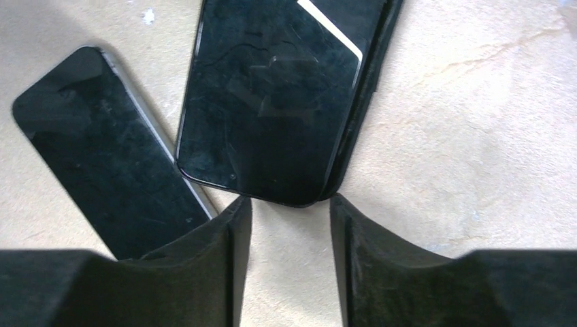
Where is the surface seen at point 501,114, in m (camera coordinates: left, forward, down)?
(-0.096, 0.135, -0.025)

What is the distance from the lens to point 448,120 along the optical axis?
139 millimetres

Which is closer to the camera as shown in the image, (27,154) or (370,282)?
(370,282)

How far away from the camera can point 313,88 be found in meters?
0.126

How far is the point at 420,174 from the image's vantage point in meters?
0.148

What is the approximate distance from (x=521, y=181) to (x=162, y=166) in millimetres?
182

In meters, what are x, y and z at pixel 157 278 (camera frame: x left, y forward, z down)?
(0.022, 0.047, 0.018)

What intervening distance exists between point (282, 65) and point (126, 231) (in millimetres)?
131

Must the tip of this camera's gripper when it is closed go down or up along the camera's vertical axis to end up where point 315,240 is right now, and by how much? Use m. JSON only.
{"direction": "down", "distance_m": 0.025}

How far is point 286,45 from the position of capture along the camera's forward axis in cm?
12.2

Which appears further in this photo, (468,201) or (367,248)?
(468,201)

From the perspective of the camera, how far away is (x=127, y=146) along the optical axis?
0.513ft

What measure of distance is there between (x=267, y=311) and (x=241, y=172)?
9.9cm

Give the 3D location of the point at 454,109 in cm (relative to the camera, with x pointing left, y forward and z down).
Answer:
(-7.5, 13.7, -2.8)

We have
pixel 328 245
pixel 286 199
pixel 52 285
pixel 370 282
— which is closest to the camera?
pixel 52 285

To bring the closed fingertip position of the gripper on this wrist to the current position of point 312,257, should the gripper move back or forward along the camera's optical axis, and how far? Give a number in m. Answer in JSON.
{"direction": "forward", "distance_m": 0.020}

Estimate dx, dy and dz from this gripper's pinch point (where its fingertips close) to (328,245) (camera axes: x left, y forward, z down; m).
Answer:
(-0.021, 0.017, 0.028)

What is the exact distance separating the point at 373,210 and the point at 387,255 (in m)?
0.087

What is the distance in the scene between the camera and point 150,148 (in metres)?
0.155

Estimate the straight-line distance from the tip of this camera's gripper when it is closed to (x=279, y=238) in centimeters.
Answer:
3.2

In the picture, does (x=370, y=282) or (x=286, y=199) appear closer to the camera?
(x=370, y=282)

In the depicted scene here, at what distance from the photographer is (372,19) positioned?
0.119 m

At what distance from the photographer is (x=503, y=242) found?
15.3 centimetres

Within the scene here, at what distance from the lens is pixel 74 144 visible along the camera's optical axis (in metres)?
0.160

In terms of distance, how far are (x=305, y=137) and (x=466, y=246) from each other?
10.5 cm

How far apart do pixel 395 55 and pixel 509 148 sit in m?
0.071

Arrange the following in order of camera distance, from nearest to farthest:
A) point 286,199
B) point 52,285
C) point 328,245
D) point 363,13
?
1. point 52,285
2. point 363,13
3. point 286,199
4. point 328,245
